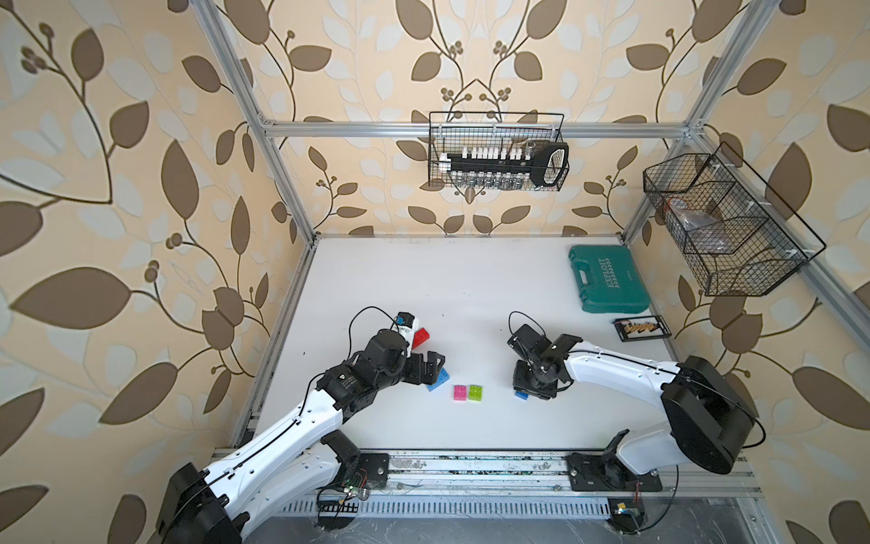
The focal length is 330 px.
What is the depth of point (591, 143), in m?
0.978
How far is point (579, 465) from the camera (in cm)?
75.5
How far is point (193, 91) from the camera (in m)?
0.727
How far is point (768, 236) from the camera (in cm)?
68.0
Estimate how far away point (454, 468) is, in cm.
76.4
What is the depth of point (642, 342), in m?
0.953
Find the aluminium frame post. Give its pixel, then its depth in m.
(755, 19), 0.723 m
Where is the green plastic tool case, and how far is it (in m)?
(608, 277), 1.044 m
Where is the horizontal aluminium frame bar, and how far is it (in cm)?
(263, 130), 93.4 cm
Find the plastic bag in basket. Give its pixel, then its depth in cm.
(705, 232), 71.3 cm
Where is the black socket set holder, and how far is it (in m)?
(543, 163), 0.848 m
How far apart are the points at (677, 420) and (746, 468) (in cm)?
55.6
